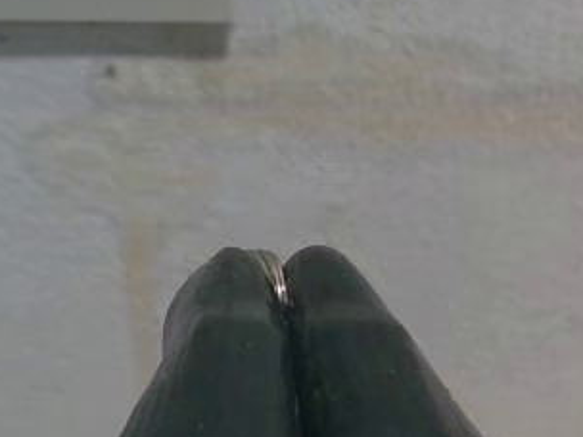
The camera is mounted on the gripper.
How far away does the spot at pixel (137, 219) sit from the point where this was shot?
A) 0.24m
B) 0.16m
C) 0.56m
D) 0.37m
A) 0.24m
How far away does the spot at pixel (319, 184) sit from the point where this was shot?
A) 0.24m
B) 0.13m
A) 0.24m
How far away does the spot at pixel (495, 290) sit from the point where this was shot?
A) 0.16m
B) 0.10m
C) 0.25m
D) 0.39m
C) 0.25m
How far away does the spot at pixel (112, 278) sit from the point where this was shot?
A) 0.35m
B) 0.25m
B) 0.25m
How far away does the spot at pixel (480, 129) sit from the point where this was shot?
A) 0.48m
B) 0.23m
B) 0.23m
